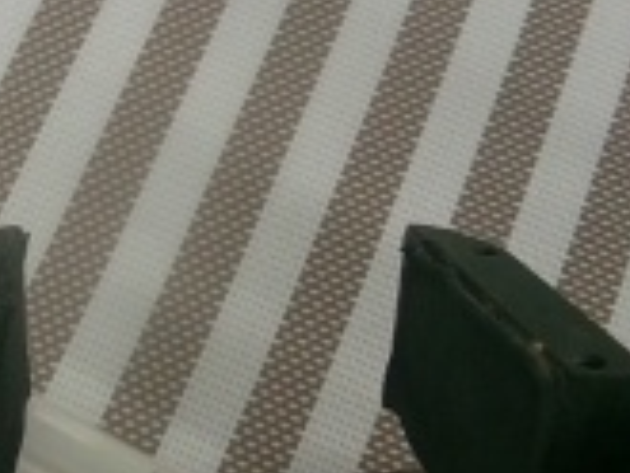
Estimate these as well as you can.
Could you estimate how far pixel (85, 101) is from the camera? Use metres. 0.158
Could you estimate how far pixel (345, 5) is from the camera? Use metres. 0.174
Could you estimate how far pixel (513, 448) is from the camera? Use metres. 0.079
Could you estimate how far pixel (486, 410) is from the camera? Use metres. 0.084
Could you estimate how far pixel (200, 410) is from the camera? Use metres. 0.151
Could you estimate how far pixel (379, 322) is from the camera? Use metres. 0.162
How far does the camera sit from pixel (490, 215)? Use metres. 0.171
distance pixel (85, 101) and pixel (379, 322)
Use metres. 0.071
